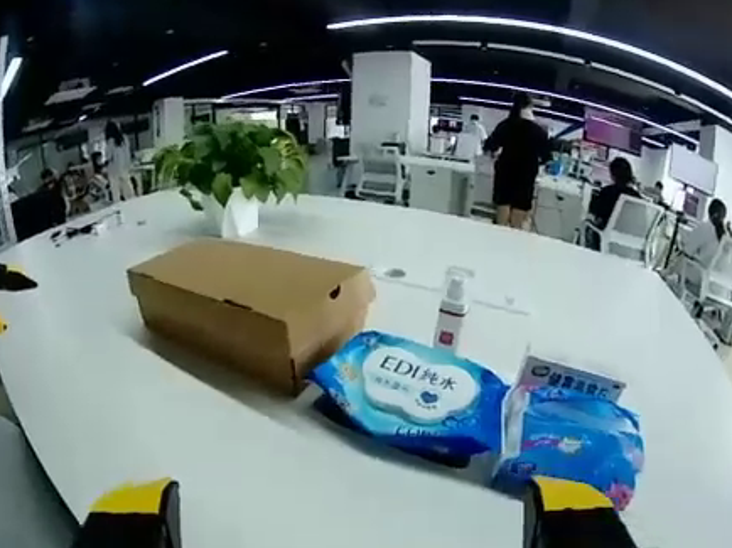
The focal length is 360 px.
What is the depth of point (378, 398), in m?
0.311
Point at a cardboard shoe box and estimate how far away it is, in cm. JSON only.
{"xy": [269, 311], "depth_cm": 32.5}
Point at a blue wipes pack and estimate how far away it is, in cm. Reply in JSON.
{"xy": [414, 395], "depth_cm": 31.0}
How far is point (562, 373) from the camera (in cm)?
30.5
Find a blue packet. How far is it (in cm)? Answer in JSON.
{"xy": [569, 435], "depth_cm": 23.5}
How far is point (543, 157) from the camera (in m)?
2.222
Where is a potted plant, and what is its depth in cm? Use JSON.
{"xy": [235, 166], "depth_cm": 71.4}
